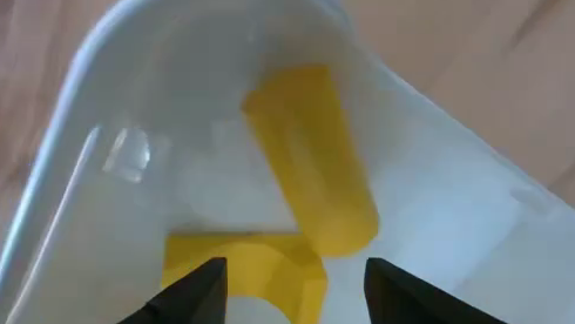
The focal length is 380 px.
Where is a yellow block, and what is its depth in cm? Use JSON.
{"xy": [274, 264], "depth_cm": 15.7}
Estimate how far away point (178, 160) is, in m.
0.143
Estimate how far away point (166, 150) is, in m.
0.140
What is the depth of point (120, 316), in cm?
18.0
